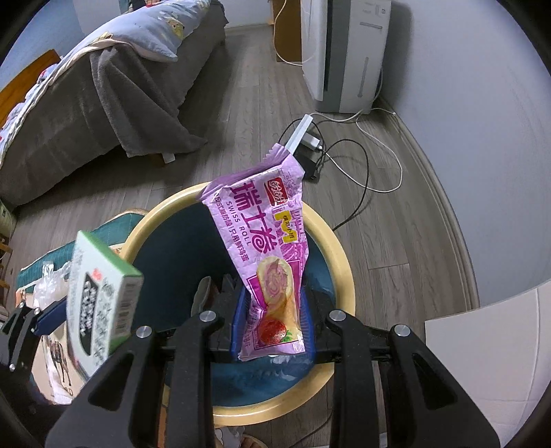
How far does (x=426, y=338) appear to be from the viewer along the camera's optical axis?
1.098 ft

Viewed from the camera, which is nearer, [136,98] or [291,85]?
[136,98]

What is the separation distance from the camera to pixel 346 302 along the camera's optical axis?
169 mm

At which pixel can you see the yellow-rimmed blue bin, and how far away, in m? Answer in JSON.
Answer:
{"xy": [344, 276], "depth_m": 0.179}

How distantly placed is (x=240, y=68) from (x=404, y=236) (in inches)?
48.44

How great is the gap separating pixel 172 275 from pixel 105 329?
8.07 inches

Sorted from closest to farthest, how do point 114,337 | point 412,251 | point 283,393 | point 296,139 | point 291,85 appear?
point 114,337, point 283,393, point 412,251, point 296,139, point 291,85

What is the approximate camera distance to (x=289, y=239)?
109 mm

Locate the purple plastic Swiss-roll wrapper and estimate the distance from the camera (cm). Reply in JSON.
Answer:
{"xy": [267, 262], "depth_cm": 10.8}

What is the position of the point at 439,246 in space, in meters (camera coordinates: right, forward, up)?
(0.455, 0.444, -0.058)

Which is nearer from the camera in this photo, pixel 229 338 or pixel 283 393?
pixel 229 338

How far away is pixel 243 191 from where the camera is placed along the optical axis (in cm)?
11.0

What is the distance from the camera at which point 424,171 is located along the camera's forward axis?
507mm

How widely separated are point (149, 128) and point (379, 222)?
0.68 meters

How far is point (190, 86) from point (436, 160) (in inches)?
38.15

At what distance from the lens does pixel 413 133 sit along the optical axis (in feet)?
1.74

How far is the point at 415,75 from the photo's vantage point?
41.6cm

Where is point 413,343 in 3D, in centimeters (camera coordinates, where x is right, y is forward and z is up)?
(5.0, 5.5, -4.2)

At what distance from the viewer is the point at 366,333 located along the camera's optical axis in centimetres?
6.4
